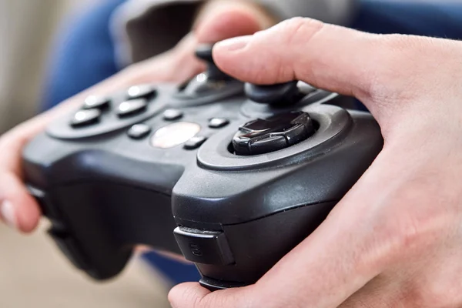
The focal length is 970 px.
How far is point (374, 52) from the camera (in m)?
0.292
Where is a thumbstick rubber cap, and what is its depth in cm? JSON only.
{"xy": [273, 93], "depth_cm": 31.9}
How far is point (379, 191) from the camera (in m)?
0.264
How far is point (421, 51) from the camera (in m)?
0.289
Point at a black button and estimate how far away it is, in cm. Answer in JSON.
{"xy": [272, 133], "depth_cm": 29.1}
